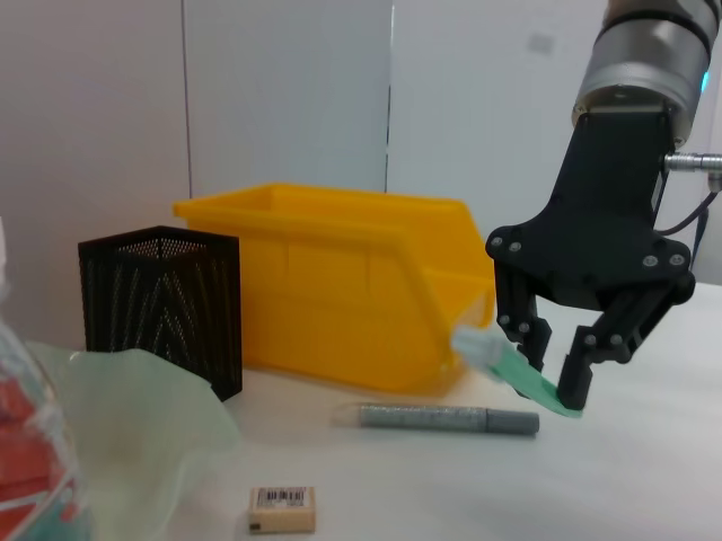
* **closer: pixel 177,310 or pixel 665,330:** pixel 177,310
* **true distance pixel 665,330 to pixel 711,457:** 0.23 metres
* **range delta pixel 440,173 minus pixel 327,497:** 0.57 metres
* **nearer to lens (pixel 173,413 / pixel 711,457):** pixel 173,413
* **real distance pixel 21,316 to pixel 173,413:** 0.21 metres
* **pixel 21,316 z-depth:** 0.50 metres
* **spatial distance pixel 440,173 to pixel 177,310:** 0.59 metres
